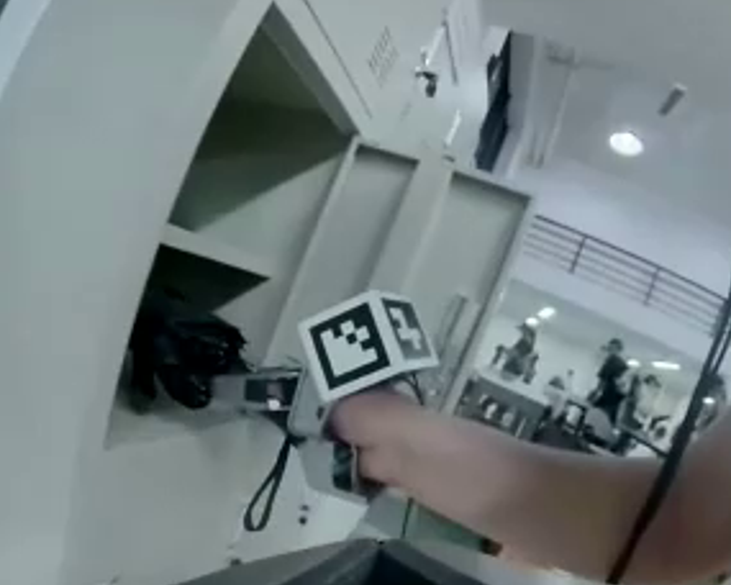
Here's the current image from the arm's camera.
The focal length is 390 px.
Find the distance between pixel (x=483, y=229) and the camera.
470 mm.
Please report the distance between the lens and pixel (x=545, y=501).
230 mm.
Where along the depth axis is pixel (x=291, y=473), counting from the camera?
708 mm.
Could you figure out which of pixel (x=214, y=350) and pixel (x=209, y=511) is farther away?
Pixel (x=209, y=511).
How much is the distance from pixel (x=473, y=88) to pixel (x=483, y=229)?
621 mm.
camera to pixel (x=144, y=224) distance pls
271 mm.
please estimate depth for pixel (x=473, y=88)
905 mm.
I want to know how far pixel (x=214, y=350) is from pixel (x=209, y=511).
280 mm.
